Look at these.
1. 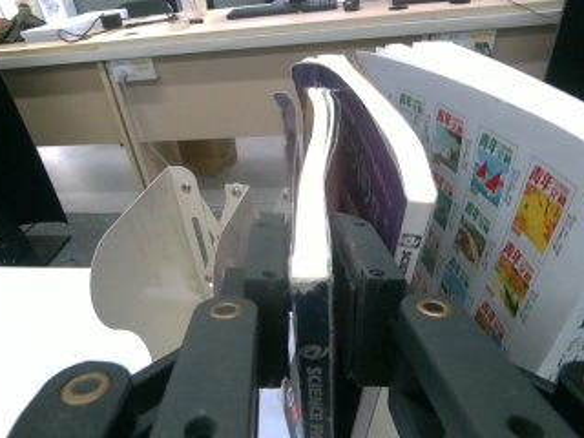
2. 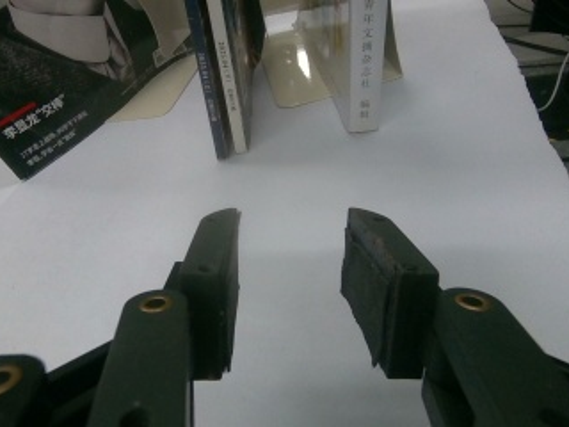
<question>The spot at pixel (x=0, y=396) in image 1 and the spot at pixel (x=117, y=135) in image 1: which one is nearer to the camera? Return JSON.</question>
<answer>{"estimate": "spot at pixel (x=0, y=396) in image 1"}</answer>
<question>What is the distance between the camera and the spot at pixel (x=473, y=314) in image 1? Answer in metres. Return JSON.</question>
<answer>{"estimate_m": 0.21}</answer>
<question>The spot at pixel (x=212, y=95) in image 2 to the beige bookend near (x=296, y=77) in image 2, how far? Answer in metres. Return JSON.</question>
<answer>{"estimate_m": 0.11}</answer>
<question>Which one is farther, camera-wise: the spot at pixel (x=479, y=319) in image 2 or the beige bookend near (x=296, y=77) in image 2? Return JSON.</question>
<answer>{"estimate": "beige bookend near (x=296, y=77) in image 2"}</answer>
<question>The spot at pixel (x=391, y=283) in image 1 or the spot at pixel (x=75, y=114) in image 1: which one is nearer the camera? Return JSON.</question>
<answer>{"estimate": "spot at pixel (x=391, y=283) in image 1"}</answer>
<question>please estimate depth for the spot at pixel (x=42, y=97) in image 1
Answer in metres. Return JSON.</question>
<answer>{"estimate_m": 1.54}</answer>
